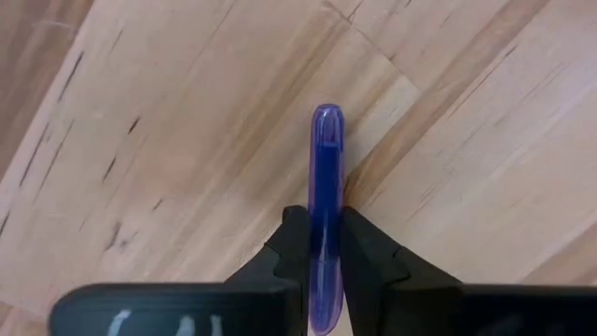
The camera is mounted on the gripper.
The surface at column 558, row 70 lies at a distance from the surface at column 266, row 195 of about 10.2cm.
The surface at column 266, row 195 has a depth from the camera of 10.7cm.
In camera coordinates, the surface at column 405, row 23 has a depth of 8.8cm.
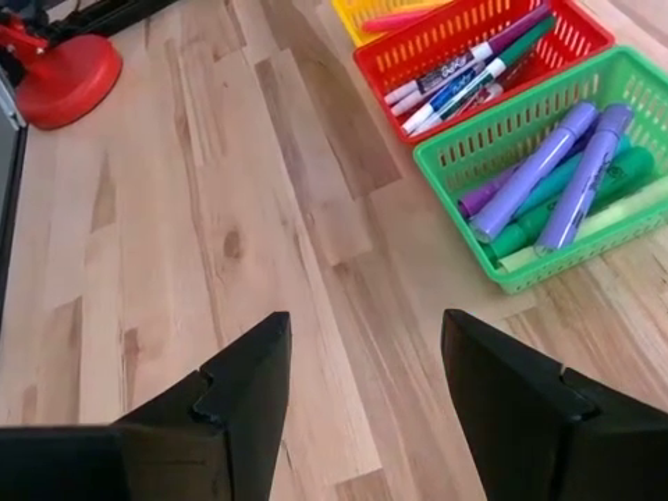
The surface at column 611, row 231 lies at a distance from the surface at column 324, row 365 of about 19.1cm.
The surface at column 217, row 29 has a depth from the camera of 55.5cm.
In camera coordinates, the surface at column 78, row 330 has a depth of 39.4cm.
